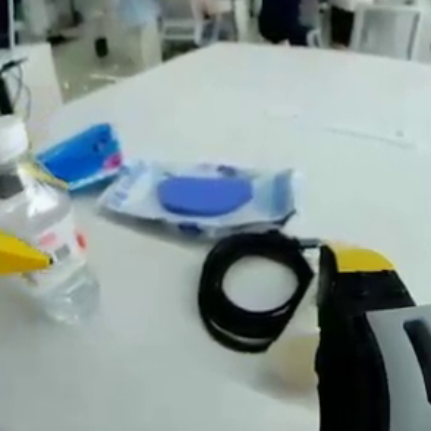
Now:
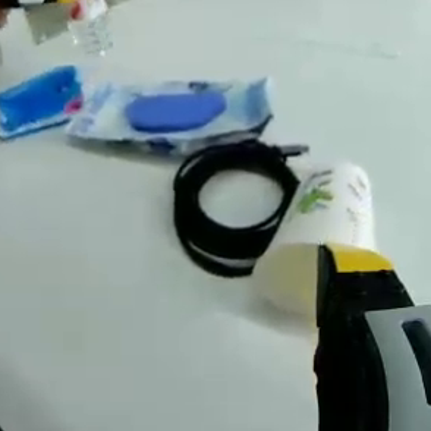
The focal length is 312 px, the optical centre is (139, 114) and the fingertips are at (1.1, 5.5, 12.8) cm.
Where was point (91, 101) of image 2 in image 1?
[125, 176]
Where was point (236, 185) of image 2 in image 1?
[257, 271]
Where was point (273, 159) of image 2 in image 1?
[292, 250]
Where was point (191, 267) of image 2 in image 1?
[212, 344]
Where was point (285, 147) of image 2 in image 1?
[304, 240]
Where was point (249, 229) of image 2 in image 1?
[267, 313]
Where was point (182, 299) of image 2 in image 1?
[202, 371]
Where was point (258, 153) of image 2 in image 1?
[279, 243]
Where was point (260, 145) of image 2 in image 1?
[281, 236]
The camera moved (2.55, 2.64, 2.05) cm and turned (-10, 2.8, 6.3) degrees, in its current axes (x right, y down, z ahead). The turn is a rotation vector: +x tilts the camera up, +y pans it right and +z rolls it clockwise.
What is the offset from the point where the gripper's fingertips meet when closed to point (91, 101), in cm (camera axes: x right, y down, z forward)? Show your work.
Same point in image 1: (125, 176)
Lens distortion: small
Without the rotation = (125, 176) rotated by (10, -2.8, -6.3) degrees = (114, 123)
Shift in x = 114 − 91 = 23 px
Pixels from centre = 114 − 139 = -25 px
Depth = (focal length × move right − pixels from centre × move ahead) / shift = (312 × 2.55 − (-25) × 2.05) / 23 = (795.6 − (-51.25)) / 23 = 846.85 / 23 = 36.8 cm
Right of the camera = (x − centre x) × depth / focal length = (91 − 139) × 36.8 / 312 = -5.7 cm
Down from the camera = (y − centre y) × depth / focal length = (101 − 114) × 36.8 / 312 = -1.5 cm
From the fingertips = (right, down, depth) − fingertips = (-5.7, -1.5, 36.8) − (1.1, 5.5, 12.8) = (-6.8, -7.0, 24.0) cm
Between the fingers? no
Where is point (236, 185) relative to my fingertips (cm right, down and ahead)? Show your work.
Same point in image 1: (257, 271)
Lens distortion: too large to triangulate
Depth ≈ 23.9 cm
Right of the camera ≈ 7.8 cm
Down from the camera ≈ 5.8 cm
From the fingertips = (right, down, depth) − fingertips = (7.8, 5.8, 23.9) − (1.1, 5.5, 12.8) = (6.7, 0.3, 11.1) cm
Between the fingers? no
